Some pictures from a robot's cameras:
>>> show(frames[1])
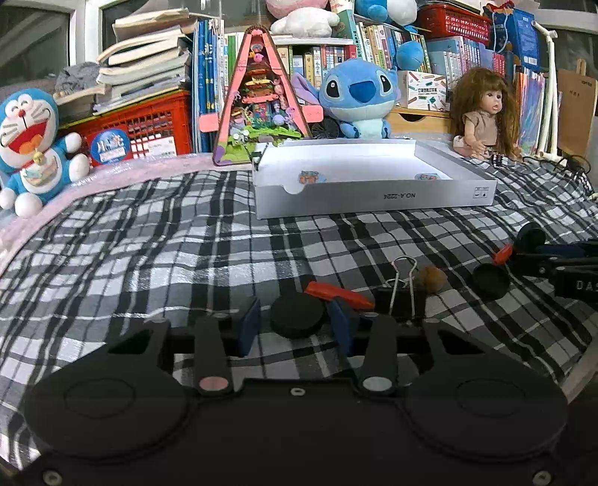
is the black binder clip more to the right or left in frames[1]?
right
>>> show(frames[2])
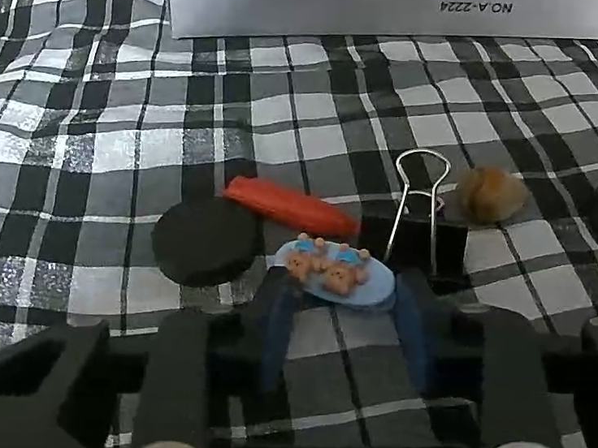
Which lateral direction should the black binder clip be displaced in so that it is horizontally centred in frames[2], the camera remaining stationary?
left
